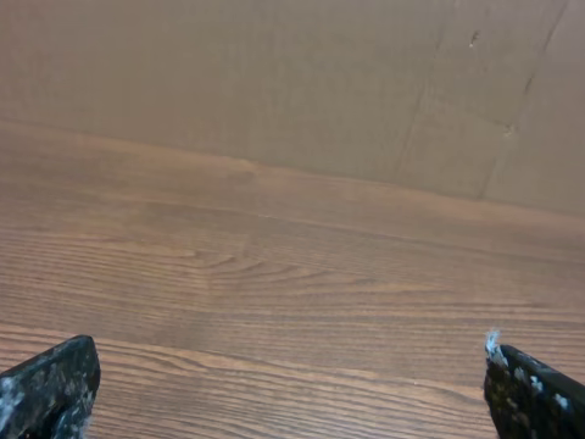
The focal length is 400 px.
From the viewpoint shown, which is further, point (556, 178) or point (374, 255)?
point (556, 178)

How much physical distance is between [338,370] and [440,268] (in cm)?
20.1

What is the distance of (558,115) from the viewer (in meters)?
0.57

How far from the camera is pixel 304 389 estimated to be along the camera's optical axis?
0.925 ft

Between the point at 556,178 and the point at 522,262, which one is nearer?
the point at 522,262

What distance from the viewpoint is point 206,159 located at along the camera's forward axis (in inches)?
23.46

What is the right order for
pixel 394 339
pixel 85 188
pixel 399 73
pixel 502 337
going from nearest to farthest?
pixel 394 339 → pixel 502 337 → pixel 85 188 → pixel 399 73

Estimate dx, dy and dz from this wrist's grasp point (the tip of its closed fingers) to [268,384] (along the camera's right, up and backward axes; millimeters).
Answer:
(-17, -83, -185)

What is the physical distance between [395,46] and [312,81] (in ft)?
0.40

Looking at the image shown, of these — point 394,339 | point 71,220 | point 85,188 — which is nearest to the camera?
point 394,339

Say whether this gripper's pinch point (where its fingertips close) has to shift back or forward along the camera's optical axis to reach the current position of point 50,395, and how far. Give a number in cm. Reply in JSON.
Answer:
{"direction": "back", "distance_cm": 1.8}

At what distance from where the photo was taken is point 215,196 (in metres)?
0.50

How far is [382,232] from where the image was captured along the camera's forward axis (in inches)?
19.27

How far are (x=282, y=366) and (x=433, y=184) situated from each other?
43.8cm

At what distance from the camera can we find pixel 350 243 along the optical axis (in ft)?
1.50

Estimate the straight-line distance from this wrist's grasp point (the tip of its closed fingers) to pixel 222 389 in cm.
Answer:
20.0

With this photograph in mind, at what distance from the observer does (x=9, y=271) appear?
335 mm

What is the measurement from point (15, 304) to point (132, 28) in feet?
1.30

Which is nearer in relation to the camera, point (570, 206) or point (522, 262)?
point (522, 262)

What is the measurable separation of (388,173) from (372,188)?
0.05 m

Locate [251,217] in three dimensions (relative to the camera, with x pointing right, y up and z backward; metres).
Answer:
(-0.048, 0.002, -0.470)

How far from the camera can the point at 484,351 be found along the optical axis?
340 mm

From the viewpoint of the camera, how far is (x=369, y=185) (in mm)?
606

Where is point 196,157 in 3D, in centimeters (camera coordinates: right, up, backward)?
(-14.2, 9.2, -59.5)

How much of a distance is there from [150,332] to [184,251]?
10.6 cm

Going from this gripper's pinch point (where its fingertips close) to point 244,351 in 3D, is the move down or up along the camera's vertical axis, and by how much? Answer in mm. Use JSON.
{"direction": "down", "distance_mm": 67}

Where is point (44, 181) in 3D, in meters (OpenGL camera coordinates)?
(-0.292, 0.045, -0.468)
